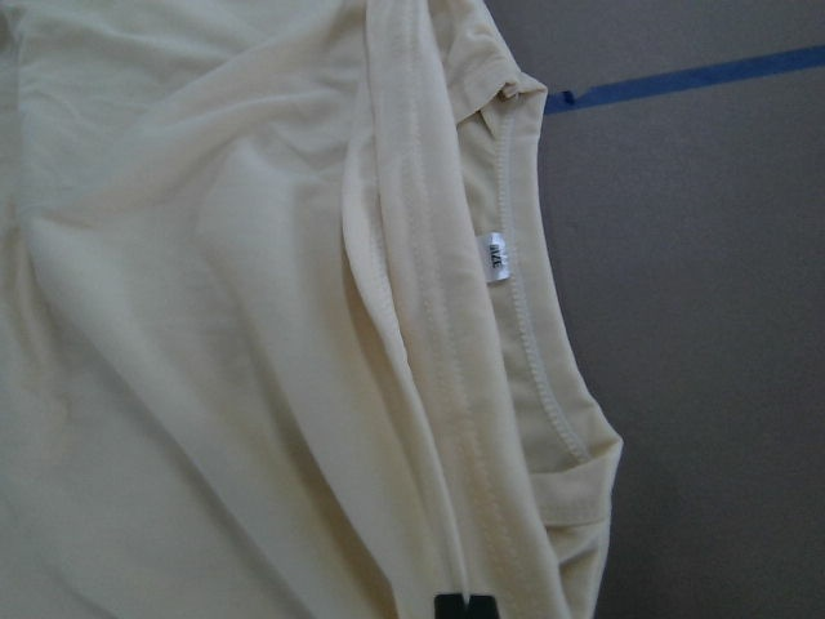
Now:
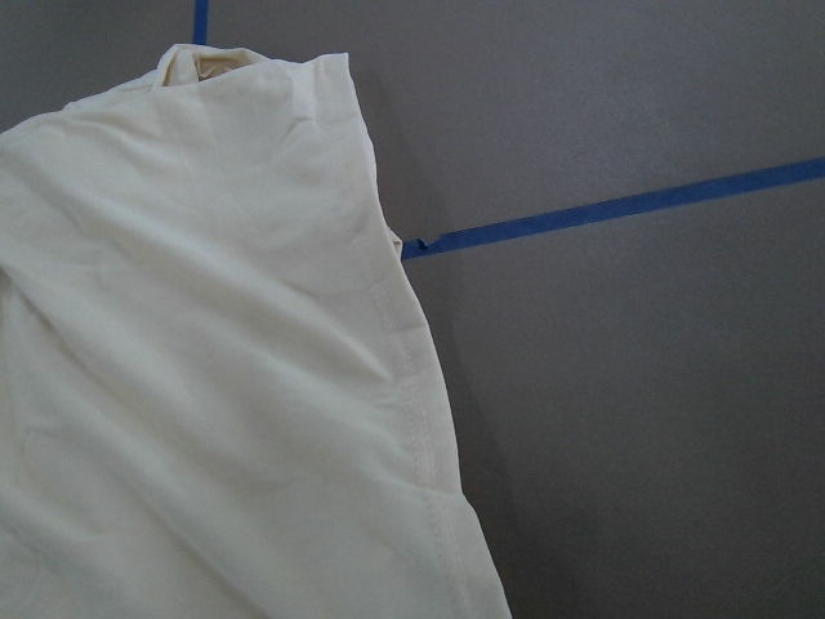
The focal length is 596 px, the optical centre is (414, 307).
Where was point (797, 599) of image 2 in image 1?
out of view
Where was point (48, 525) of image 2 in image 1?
[130, 391]
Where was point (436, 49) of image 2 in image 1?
out of view
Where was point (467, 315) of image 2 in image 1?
[624, 175]
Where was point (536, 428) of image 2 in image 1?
[720, 298]
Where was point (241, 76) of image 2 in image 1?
out of view
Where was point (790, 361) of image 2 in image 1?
out of view
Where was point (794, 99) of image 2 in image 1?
out of view
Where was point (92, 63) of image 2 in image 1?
out of view
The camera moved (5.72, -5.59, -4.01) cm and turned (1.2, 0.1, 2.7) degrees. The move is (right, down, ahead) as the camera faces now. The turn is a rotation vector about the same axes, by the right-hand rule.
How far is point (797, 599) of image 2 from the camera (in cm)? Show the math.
Same point in image 1: out of view, so can't triangulate
Depth ≈ 21.2 cm
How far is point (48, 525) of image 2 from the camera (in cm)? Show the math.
Same point in image 1: (130, 391)
Lens distortion: small
Corrected for the turn = (130, 391) rotated by (-1.2, -0.1, -2.7) degrees = (132, 417)
Shift in y = 417 − 525 = -108 px
Pixels from centre = 417 − 307 = 110 px
Depth = (focal length × move down − pixels from centre × move ahead) / shift = (596 × (-5.59) − 110 × (-4.01)) / (-108) = (-3331.64 − (-441.1)) / (-108) = -2890.54 / (-108) = 26.8 cm
